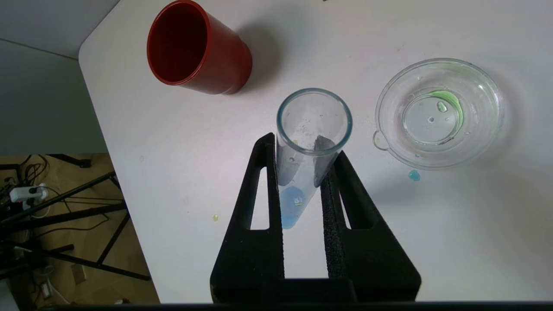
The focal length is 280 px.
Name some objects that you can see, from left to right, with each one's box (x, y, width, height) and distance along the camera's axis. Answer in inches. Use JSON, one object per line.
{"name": "white power strip", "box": [10, 183, 38, 26], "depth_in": 75.0}
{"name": "red cup", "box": [147, 0, 105, 94], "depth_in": 12.7}
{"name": "clear plastic bowl", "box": [373, 58, 130, 111], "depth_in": 9.9}

